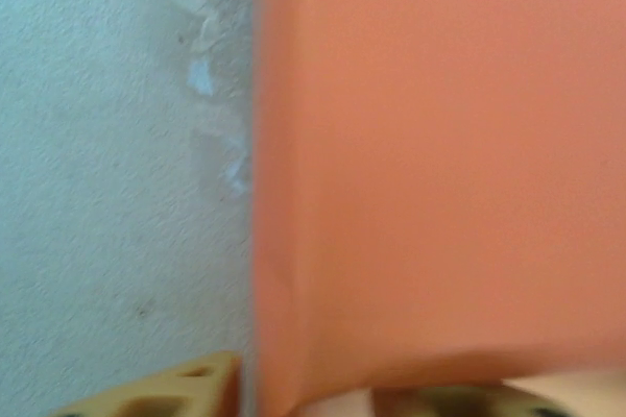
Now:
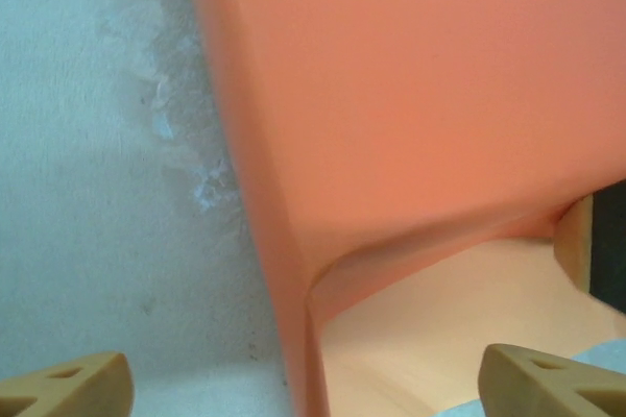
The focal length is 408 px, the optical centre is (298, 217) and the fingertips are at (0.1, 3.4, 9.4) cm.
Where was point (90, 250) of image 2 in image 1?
[81, 223]
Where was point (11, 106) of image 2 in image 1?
[13, 16]
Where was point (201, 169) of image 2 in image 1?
[242, 141]
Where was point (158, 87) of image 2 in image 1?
[203, 24]
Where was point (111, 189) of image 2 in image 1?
[121, 147]
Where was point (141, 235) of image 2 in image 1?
[150, 213]
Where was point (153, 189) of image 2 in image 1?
[176, 156]
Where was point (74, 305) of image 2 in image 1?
[50, 293]
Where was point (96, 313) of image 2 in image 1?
[76, 307]
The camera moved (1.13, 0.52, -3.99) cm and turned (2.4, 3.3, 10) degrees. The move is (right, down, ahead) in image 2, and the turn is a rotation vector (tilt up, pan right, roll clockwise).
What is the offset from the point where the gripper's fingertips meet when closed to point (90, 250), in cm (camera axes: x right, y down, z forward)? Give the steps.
Match in image 1: (81, 223)
Lens distortion: small
Corrected for the turn = (81, 223) rotated by (-2.4, -3.3, -10) degrees = (55, 282)
Disparity in x = 55 - 90 = -35 px
Pixels from centre = 55 - 298 = -243 px
Depth = (focal length · move right - pixels from centre · move ahead) / disparity = (408 · 1.13 - (-243) · (-3.99)) / (-35) = (461.04 - 969.57) / (-35) = -508.53 / (-35) = 14.5 cm
Right of the camera = (x - centre x) · depth / focal length = (90 - 298) · 14.5 / 408 = -7.4 cm
Down from the camera = (y - centre y) · depth / focal length = (250 - 217) · 14.5 / 408 = 1.2 cm
Offset = (right, down, depth) - fingertips = (-7.4, 1.2, 14.5) - (0.1, 3.4, 9.4) = (-7.5, -2.2, 5.1) cm
Would the fingertips close on that exact spot? no
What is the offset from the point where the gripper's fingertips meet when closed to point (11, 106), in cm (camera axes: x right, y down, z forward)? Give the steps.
Match in image 1: (13, 16)
Lens distortion: small
Corrected for the turn = (13, 16) rotated by (-2.4, -3.3, -10) degrees = (-49, 84)
Disparity in x = -49 - 11 = -60 px
Pixels from centre = -49 - 298 = -347 px
Depth = (focal length · move right - pixels from centre · move ahead) / disparity = (408 · 1.13 - (-347) · (-3.99)) / (-60) = (461.04 - 1384.53) / (-60) = -923.49 / (-60) = 15.4 cm
Right of the camera = (x - centre x) · depth / focal length = (11 - 298) · 15.4 / 408 = -10.8 cm
Down from the camera = (y - centre y) · depth / focal length = (106 - 217) · 15.4 / 408 = -4.2 cm
Offset = (right, down, depth) - fingertips = (-10.8, -4.2, 15.4) - (0.1, 3.4, 9.4) = (-10.9, -7.6, 6.0) cm
Would the fingertips close on that exact spot? no
